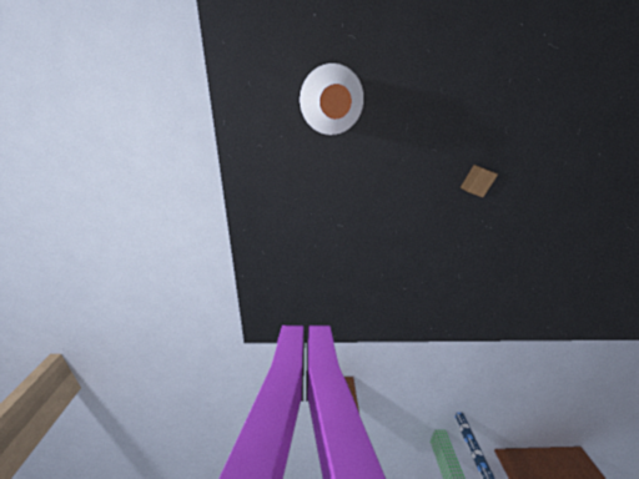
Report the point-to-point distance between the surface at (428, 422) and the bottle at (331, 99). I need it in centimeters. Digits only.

248.1

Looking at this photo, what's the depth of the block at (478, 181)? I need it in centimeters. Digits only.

43.3

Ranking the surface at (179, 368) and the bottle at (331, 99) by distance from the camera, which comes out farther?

surface at (179, 368)

